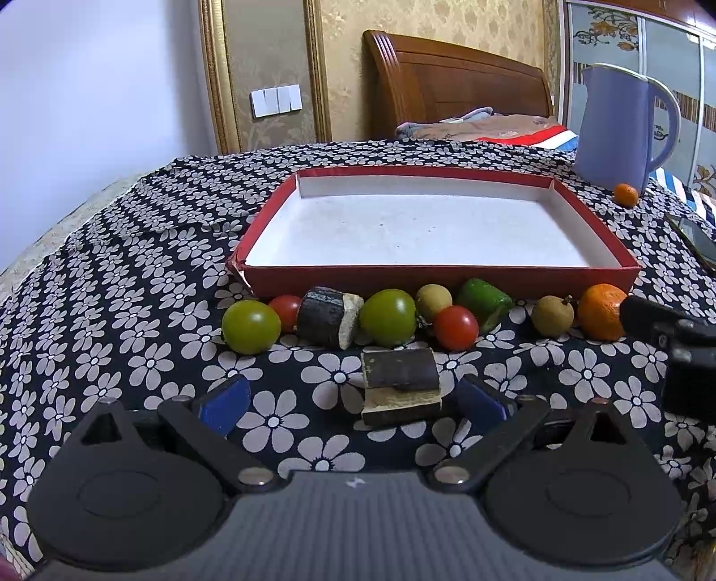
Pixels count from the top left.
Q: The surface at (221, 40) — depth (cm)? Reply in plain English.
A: The surface at (221, 40) is at a depth of 70.0 cm.
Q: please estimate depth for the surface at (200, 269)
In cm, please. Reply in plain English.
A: The depth of the surface at (200, 269) is 28.7 cm.
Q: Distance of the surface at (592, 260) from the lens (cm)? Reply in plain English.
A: The camera is separated from the surface at (592, 260) by 26.1 cm.
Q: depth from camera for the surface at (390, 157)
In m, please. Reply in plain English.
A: The surface at (390, 157) lies at roughly 0.528 m from the camera.
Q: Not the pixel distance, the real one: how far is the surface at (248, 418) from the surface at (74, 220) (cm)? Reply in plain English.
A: The surface at (74, 220) lies at a distance from the surface at (248, 418) of about 66.3 cm.
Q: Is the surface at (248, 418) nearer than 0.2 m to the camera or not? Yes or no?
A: yes
